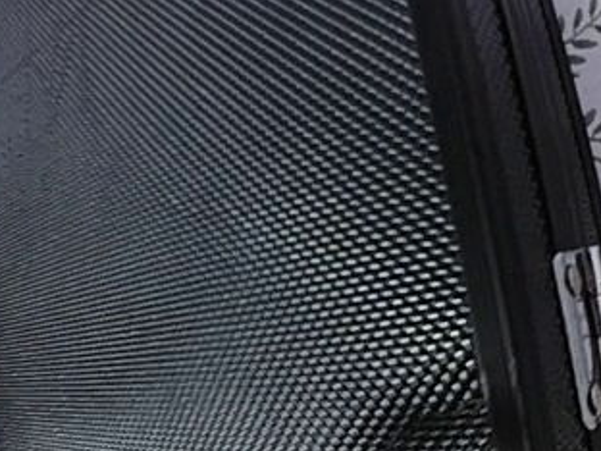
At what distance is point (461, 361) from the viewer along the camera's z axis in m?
0.096

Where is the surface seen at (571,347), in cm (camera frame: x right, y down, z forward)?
(4.2, 2.0, 9.7)

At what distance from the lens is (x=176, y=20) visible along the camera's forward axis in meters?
0.141

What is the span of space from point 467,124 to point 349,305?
0.118ft

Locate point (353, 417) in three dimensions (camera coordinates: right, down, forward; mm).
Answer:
(8, 33, 109)

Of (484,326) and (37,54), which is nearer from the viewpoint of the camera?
(484,326)

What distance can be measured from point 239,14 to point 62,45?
3.03 inches

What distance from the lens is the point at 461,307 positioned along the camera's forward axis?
0.096 meters

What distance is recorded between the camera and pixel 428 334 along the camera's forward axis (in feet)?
0.326

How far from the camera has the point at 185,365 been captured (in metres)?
0.139

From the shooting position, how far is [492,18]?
0.335ft

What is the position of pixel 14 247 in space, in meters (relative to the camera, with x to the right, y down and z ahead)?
(-0.091, 0.008, 0.196)

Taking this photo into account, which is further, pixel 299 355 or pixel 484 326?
pixel 299 355

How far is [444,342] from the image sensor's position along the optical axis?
0.098 meters

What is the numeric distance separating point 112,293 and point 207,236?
3.9 cm

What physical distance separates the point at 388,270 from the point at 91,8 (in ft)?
0.383

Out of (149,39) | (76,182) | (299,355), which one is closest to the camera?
(299,355)

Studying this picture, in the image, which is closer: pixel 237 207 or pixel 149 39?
pixel 237 207

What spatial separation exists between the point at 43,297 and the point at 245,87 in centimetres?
9.9

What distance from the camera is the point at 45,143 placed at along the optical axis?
182 mm

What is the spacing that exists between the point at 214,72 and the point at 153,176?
29mm

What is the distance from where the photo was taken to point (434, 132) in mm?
98

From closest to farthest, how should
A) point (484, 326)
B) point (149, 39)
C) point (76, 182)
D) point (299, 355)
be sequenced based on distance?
point (484, 326)
point (299, 355)
point (149, 39)
point (76, 182)
